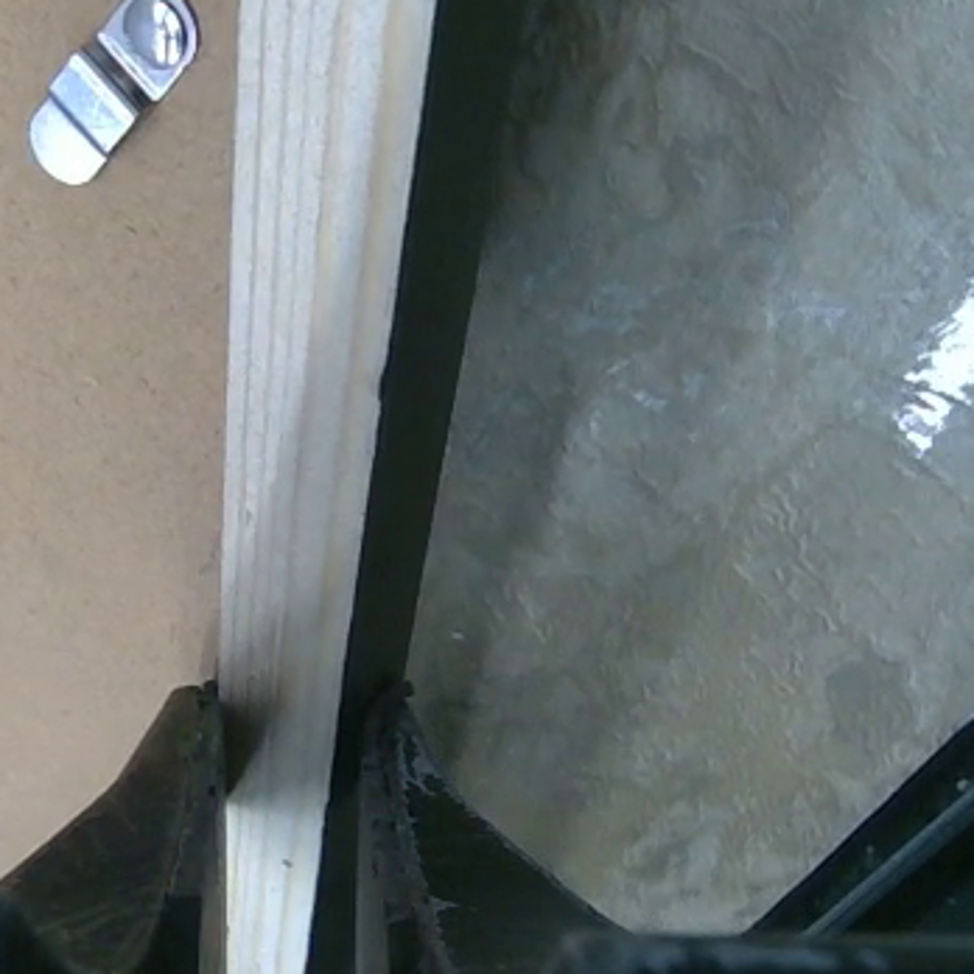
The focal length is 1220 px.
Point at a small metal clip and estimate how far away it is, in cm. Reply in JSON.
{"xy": [132, 60], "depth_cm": 15.2}
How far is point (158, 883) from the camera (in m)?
0.086
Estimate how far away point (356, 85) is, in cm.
10.0
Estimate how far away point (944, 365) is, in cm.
15.0
